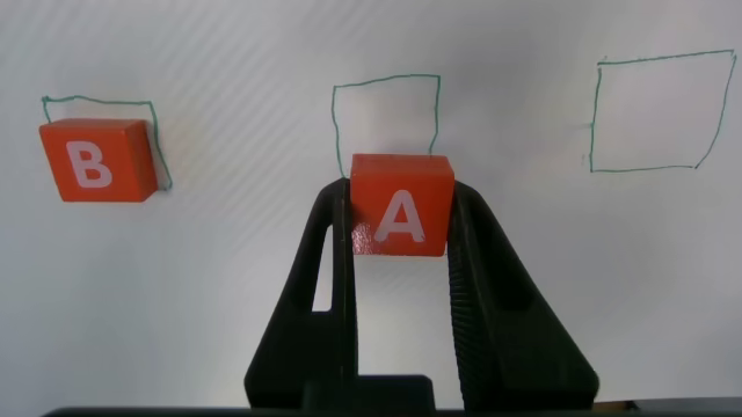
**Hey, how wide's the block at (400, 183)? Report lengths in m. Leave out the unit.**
0.029

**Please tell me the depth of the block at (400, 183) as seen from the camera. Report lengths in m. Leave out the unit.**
0.106

